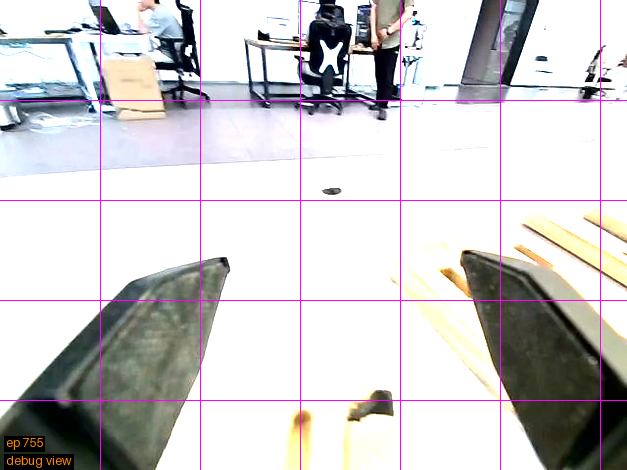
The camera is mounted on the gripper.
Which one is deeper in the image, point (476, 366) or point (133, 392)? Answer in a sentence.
Point (476, 366) is farther.
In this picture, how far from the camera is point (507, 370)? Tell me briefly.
Around 7.4 centimetres.
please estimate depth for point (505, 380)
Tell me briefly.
7.6 centimetres or so.
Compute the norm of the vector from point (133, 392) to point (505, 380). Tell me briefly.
Just about 8.4 centimetres.
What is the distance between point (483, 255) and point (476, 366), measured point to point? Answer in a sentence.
I get 13.8 centimetres.
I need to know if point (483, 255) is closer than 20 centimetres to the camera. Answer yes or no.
yes
